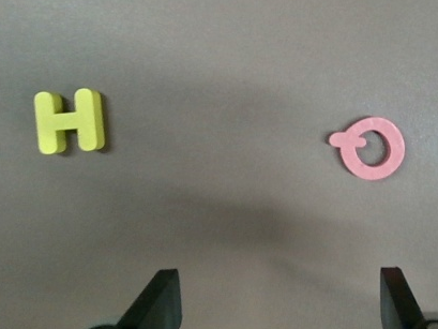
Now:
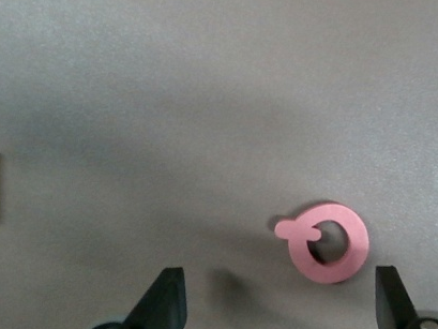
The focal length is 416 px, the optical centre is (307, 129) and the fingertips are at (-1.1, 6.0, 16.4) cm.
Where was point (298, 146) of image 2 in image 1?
[342, 73]
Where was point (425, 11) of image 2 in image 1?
out of view
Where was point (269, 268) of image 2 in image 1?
[325, 170]
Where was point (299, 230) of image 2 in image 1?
[348, 139]
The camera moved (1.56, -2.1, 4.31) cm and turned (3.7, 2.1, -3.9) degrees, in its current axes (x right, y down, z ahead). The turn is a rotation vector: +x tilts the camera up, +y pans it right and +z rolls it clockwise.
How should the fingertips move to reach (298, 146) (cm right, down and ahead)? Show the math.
Match in image 1: (342, 73)
Lens distortion: small
With the camera's turn undone = (342, 73) rotated by (-3.7, -2.1, 3.9) degrees = (329, 102)
Shift in y = 102 - 146 = -44 px
Pixels from centre = 102 - 129 = -27 px
Depth = (focal length * move down - pixels from centre * move ahead) / shift = (416 * (-2.1) - (-27) * 4.31) / (-44) = (-873.6 - (-116.37)) / (-44) = -757.23 / (-44) = 17.2 cm
Right of the camera = (x - centre x) * depth / focal length = (298 - 307) * 17.2 / 416 = -0.4 cm
Down from the camera = (y - centre y) * depth / focal length = (146 - 129) * 17.2 / 416 = 0.7 cm
Offset = (right, down, depth) - fingertips = (-0.4, 0.7, 17.2) - (-1.1, 6.0, 16.4) = (0.7, -5.3, 0.8) cm
Between the fingers? no
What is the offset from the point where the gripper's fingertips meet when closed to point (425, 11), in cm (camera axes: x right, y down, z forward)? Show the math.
Match in image 1: out of view, so can't triangulate
Estimated depth ≈ 18.1 cm
Right of the camera = (x - centre x) * depth / focal length = (425 - 307) * 18.1 / 416 = 5.1 cm
Down from the camera = (y - centre y) * depth / focal length = (11 - 129) * 18.1 / 416 = -5.1 cm
Offset = (right, down, depth) - fingertips = (5.1, -5.1, 18.1) - (-1.1, 6.0, 16.4) = (6.2, -11.1, 1.7) cm
Between the fingers? no
